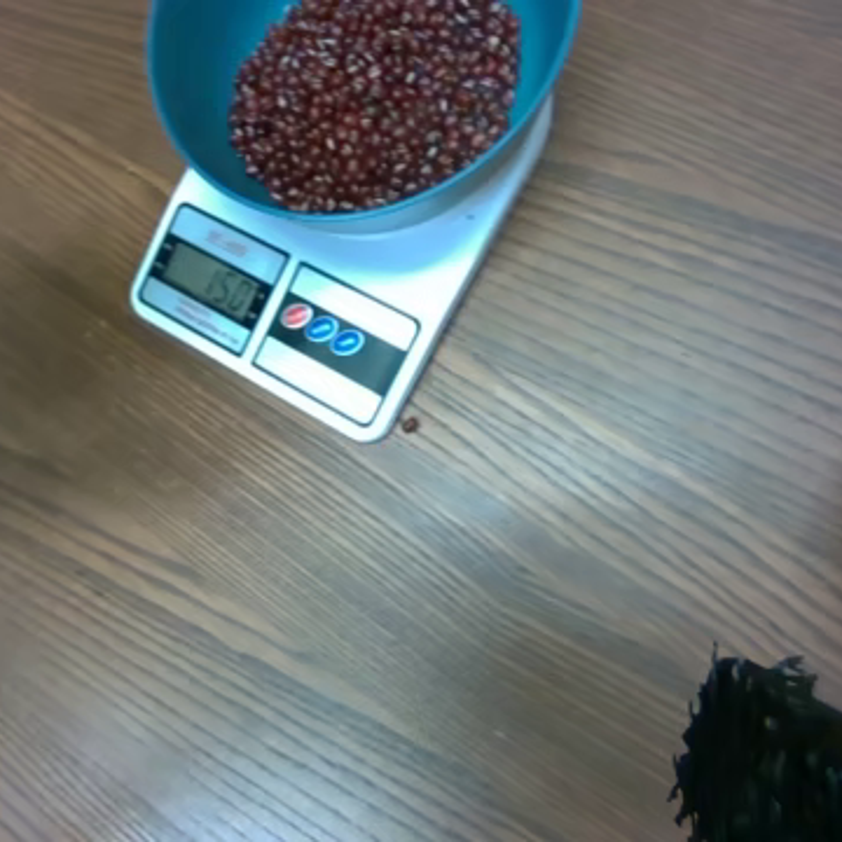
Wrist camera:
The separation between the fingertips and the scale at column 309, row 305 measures 28.2cm.
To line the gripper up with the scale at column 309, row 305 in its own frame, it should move 1.3cm to the left and 3.1cm down.
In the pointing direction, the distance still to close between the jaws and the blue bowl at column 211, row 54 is 30.1cm.
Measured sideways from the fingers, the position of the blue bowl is 5.6cm to the left.
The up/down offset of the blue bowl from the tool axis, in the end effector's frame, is 7.8cm up.
